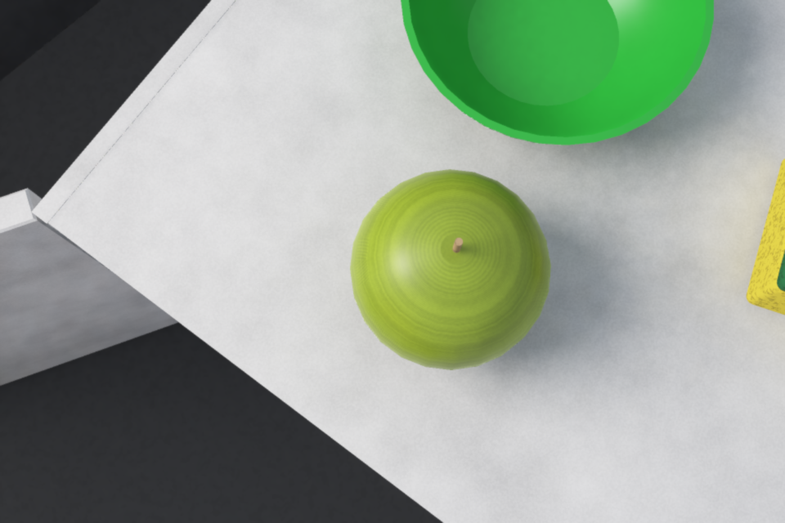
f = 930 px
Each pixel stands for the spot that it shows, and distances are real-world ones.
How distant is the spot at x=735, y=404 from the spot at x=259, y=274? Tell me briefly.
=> Best guess: 18.7 centimeters.
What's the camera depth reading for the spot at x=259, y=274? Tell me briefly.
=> Looks like 35.8 centimeters.
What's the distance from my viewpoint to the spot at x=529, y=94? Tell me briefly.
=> It's roughly 36.9 centimeters from the lens.
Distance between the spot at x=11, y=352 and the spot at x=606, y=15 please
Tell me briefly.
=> Approximately 38.3 centimeters.
